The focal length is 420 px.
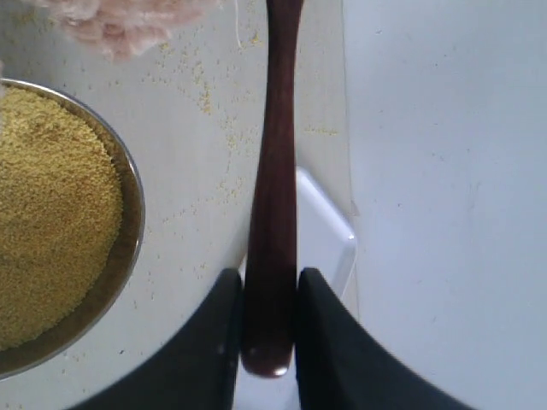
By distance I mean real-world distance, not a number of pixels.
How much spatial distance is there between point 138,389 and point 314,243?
0.45 m

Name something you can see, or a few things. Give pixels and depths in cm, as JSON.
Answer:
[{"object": "pale counter", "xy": [184, 248], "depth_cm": 35.5}, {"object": "wooden spoon", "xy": [273, 171], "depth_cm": 11.0}, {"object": "tray", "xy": [329, 235], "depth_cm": 52.8}]

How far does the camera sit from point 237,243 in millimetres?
404

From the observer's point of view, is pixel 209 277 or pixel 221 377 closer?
pixel 221 377

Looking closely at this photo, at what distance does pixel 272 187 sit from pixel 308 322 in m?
0.04

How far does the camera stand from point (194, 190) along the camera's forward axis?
36.0 cm

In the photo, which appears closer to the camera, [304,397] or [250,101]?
[304,397]

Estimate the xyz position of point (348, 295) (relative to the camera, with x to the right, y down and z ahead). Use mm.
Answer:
(105, 148, 576)

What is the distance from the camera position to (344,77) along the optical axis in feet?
1.77

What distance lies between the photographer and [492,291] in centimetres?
47.4

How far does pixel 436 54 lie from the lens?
1.504ft

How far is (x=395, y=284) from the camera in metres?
0.56

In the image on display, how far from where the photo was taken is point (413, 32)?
1.541ft

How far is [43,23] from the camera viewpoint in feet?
0.85

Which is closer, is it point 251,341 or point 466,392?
point 251,341

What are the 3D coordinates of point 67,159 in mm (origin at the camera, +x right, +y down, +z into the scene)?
(-111, -15, 232)

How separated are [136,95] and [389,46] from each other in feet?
1.02

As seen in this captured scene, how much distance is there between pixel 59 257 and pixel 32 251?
0.01 meters
